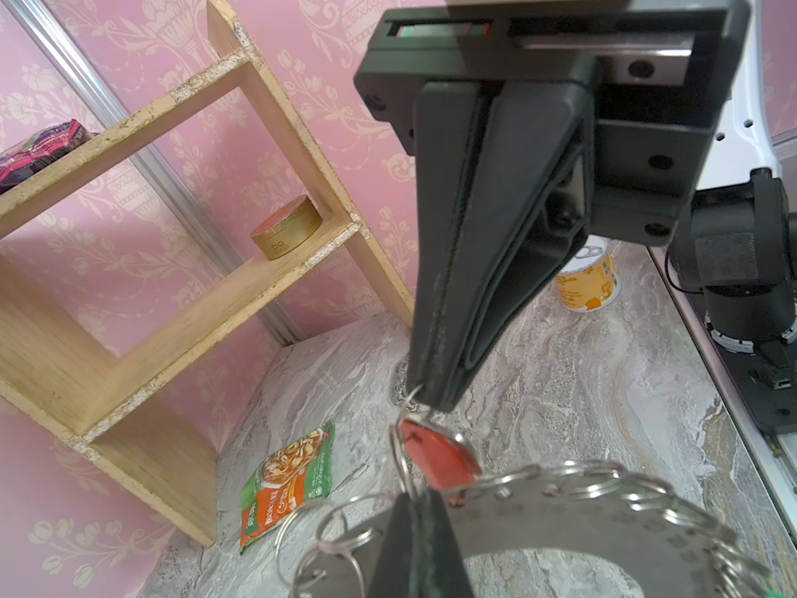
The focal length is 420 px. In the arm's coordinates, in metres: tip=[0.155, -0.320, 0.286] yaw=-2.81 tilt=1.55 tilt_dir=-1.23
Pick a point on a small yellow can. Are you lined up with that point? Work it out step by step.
Small yellow can: pixel (587, 280)
Going straight down, the gripper lands: below the picture
Error right in the picture ≈ 0.112 m
Error up in the picture ≈ 0.371 m
Picture right, in the arm's axes = (cos(yaw), sin(yaw)) = (cos(-2.81), sin(-2.81)) = (-0.946, -0.326)
Picture up, in the arm's axes = (-sin(yaw), cos(yaw)) = (0.326, -0.946)
Move = error right × picture right + error up × picture up = 0.112 × (-0.946, -0.326) + 0.371 × (0.326, -0.946) = (0.015, -0.387) m
Target = tip + move = (0.155, -0.320) + (0.015, -0.387) = (0.170, -0.707) m
Distance to move = √(0.015² + (-0.387)²) = 0.387 m
Lined up (within 0.02 m)? 0.387 ≥ 0.02, so no
